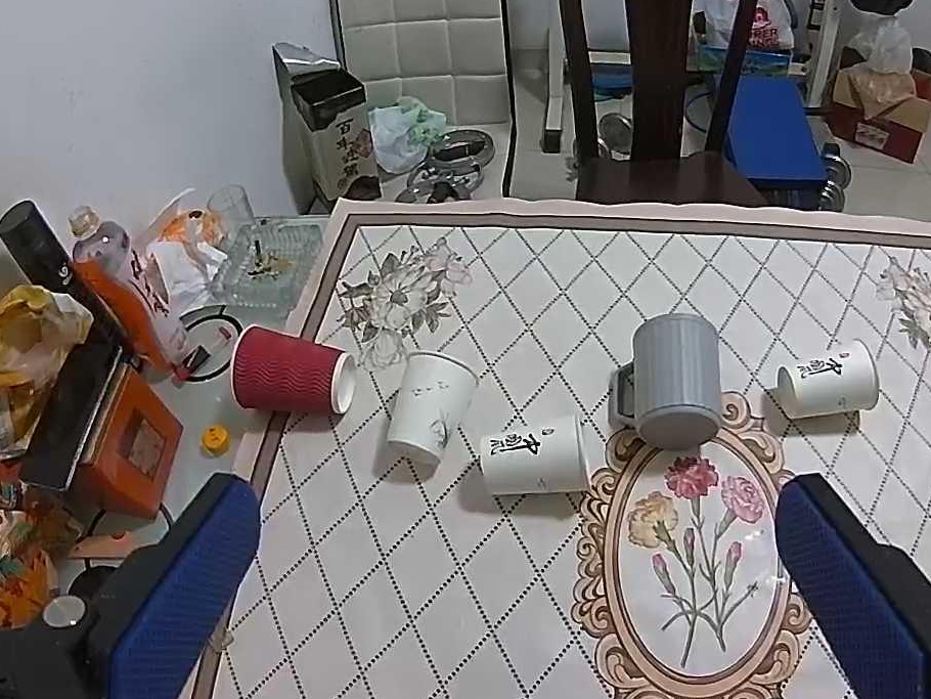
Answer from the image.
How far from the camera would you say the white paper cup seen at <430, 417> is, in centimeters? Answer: Maybe 55.3 centimeters.
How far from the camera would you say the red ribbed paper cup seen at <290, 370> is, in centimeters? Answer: Maybe 57.8 centimeters.
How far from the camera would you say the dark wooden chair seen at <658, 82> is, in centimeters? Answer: Maybe 128.3 centimeters.
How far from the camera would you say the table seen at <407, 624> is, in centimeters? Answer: Maybe 47.5 centimeters.
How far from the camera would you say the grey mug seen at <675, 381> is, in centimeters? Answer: Maybe 53.3 centimeters.
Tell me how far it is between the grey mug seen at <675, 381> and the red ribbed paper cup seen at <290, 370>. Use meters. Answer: I get 0.360 meters.
